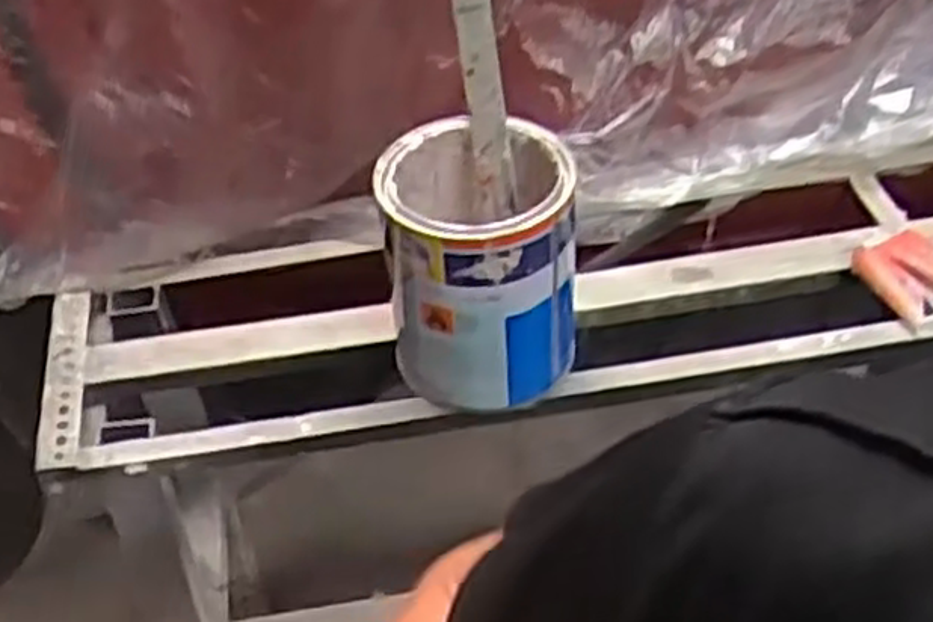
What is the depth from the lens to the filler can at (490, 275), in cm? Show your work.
Opposite edges: (468, 116), (468, 412)
Actual span across the view: about 25.0 cm
Span in pixels = 412 - 116 = 296 px
Focal length: about 1080 px
Depth = focal length * actual span / span in pixels = 1080 * 25.0 / 296 = 91.2 cm
